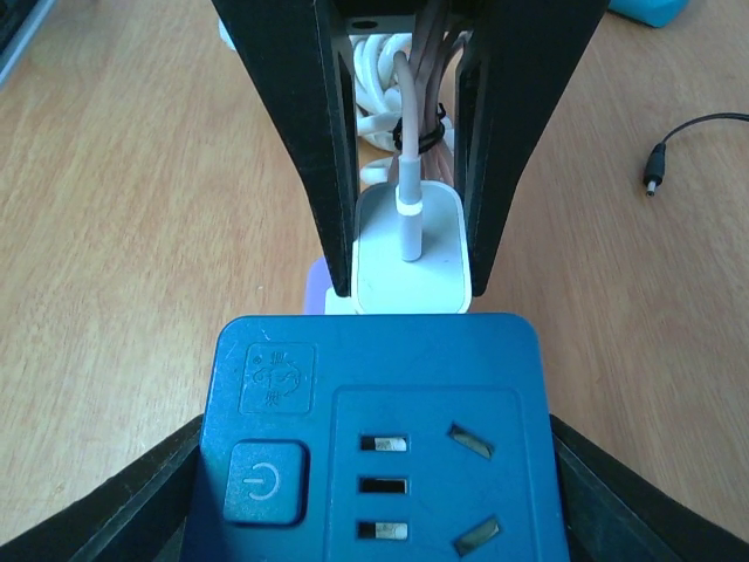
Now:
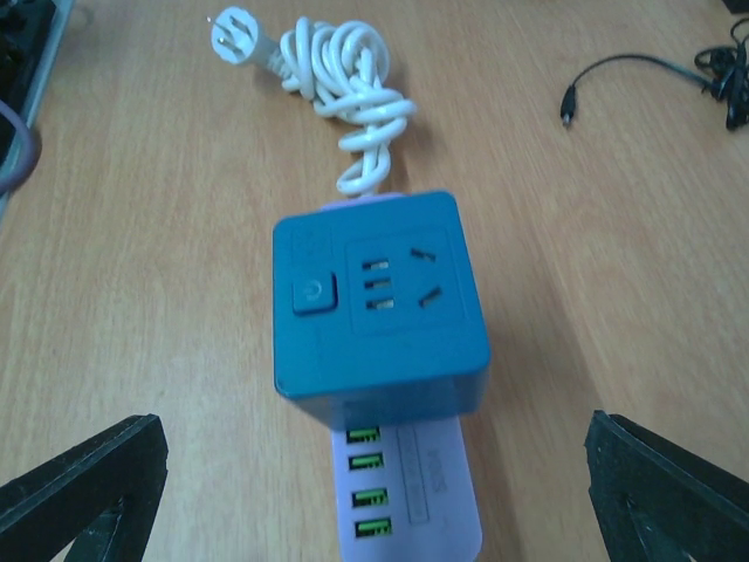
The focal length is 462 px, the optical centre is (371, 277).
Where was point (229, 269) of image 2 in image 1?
[188, 321]
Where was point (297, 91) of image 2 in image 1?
hidden
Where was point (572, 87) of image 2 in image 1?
[662, 146]
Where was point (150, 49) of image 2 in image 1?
[155, 24]
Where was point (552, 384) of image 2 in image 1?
out of view
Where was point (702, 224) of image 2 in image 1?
out of view
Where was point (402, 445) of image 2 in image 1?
out of view
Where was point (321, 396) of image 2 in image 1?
out of view
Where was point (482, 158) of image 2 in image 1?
[537, 221]
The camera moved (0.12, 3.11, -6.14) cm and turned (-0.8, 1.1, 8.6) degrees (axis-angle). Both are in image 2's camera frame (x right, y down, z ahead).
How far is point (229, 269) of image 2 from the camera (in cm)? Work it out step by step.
Same point in image 1: (188, 321)
Lens distortion: small
Corrected for the turn = (188, 321) rotated by (0.8, -1.1, -8.6) degrees = (186, 343)
Disparity in y = 343 - 269 = 74 px
Pixels from centre = 343 - 277 = 66 px
Depth = (focal length * move down - pixels from centre * move ahead) / disparity = (462 * 3.11 - 66 * (-6.14)) / 74 = (1436.82 - (-405.24)) / 74 = 1842.06 / 74 = 24.9 cm
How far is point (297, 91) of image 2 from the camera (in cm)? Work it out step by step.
Same point in image 1: hidden, so can't triangulate
Depth ≈ 31.8 cm
